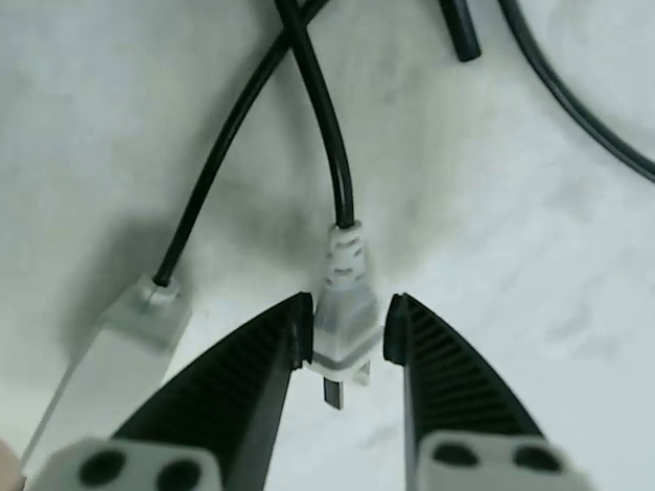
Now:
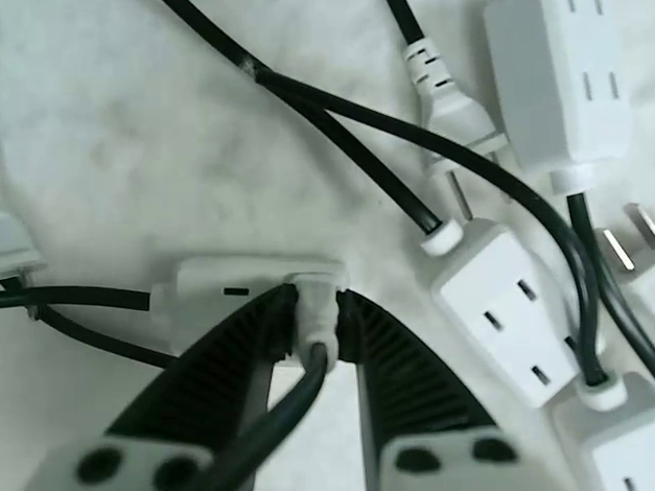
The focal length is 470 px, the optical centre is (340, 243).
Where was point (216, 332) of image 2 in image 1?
on the gripper
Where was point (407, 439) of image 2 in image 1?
on the gripper
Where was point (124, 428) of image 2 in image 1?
on the gripper
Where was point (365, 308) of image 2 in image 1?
on the gripper
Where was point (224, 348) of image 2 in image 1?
on the gripper
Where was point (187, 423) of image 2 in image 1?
on the gripper
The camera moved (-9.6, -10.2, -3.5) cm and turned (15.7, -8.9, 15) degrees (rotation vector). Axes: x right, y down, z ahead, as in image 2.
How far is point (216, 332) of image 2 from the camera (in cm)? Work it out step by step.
In image 1: it moves with the camera, so can't triangulate
Depth by eye ≈ 11.0 cm
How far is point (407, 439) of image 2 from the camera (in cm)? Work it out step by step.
In image 1: it moves with the camera, so can't triangulate
Depth by eye ≈ 8.0 cm
